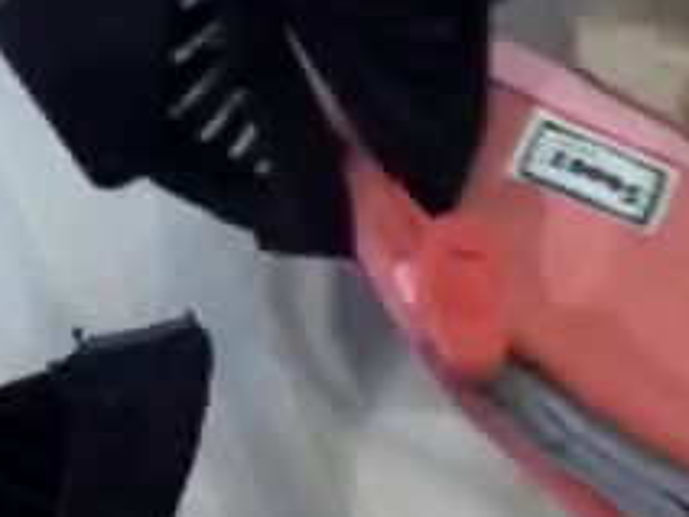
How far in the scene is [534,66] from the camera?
11.62 inches

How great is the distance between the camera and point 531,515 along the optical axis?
0.35 m

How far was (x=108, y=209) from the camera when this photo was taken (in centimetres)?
36.6

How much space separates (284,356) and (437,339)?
0.13 metres

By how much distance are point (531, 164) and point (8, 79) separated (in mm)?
171

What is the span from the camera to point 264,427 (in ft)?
1.21

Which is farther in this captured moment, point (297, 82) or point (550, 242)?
point (550, 242)

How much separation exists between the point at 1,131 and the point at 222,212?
0.15m

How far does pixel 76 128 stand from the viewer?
0.720 feet

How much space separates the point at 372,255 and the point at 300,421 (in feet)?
0.42

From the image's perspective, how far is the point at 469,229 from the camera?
249mm

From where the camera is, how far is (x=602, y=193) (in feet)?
0.89

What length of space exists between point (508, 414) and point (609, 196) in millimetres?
60

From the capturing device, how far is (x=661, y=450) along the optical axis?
0.24 metres

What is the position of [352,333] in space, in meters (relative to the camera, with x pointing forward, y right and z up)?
(0.352, 0.003, -0.022)

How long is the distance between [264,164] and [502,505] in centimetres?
16.2

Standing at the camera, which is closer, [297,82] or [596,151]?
[297,82]

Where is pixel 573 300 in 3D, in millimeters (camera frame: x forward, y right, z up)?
(254, 50, -9)

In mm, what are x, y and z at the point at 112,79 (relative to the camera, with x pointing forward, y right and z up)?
(215, -40, 31)

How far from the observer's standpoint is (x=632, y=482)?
0.789 feet
